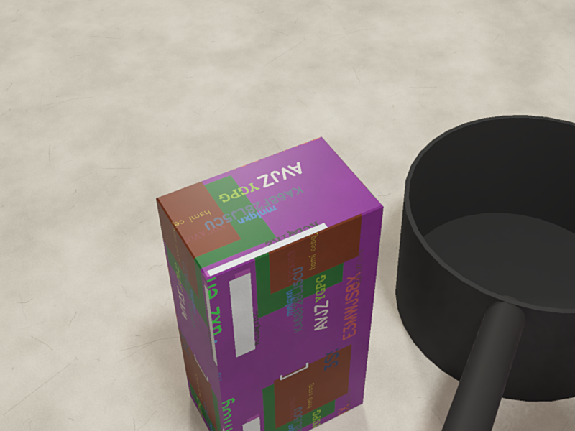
the box at x=274, y=289 z distance from camera	40 centimetres
distance between the spot at pixel x=64, y=310 and the box at x=274, y=289	24 centimetres
measured depth of the spot at pixel x=64, y=310	58 centimetres
depth at the spot at pixel x=209, y=406	48 centimetres
lens-to-spot at pixel x=308, y=290 distance	41 centimetres
